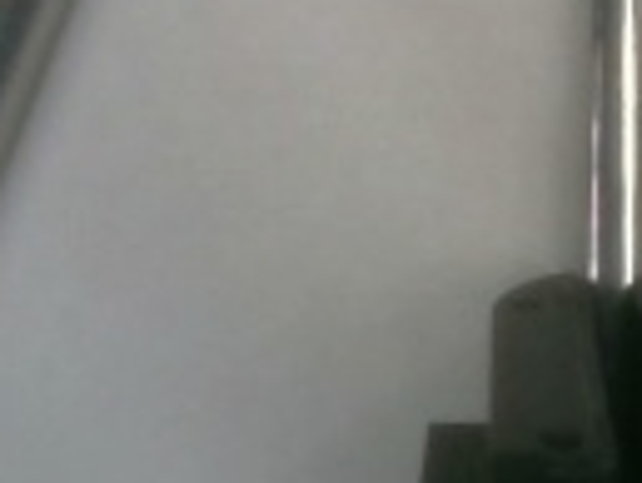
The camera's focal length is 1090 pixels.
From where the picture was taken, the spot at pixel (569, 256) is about 10.9 centimetres away.
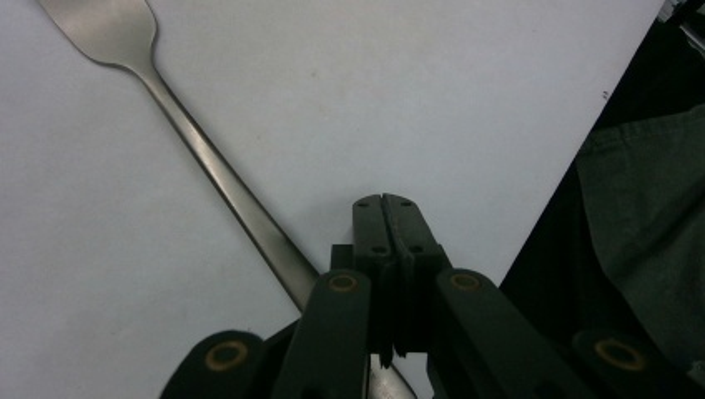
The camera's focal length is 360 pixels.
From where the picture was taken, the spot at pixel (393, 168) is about 11.4 centimetres away.
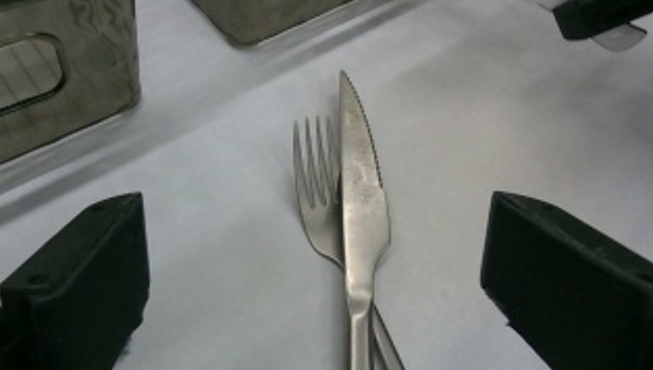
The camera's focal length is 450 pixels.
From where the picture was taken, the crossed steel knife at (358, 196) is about 20.5 centimetres away.
